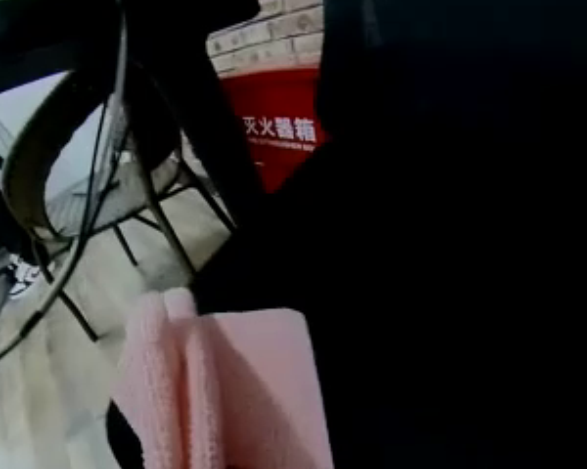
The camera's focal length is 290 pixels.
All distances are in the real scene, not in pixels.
distance between the spot at (x=286, y=110) and the spot at (x=192, y=389):
56.7 cm.
distance between the spot at (x=92, y=413) and the spot at (x=24, y=127):
61.8 cm.
distance between the spot at (x=190, y=462) and the spot at (x=145, y=239):
113.6 cm.
farther-by the spot at (x=24, y=127) vs the spot at (x=192, y=389):
22.4 cm.
range to the spot at (x=114, y=335):
68.6 cm.
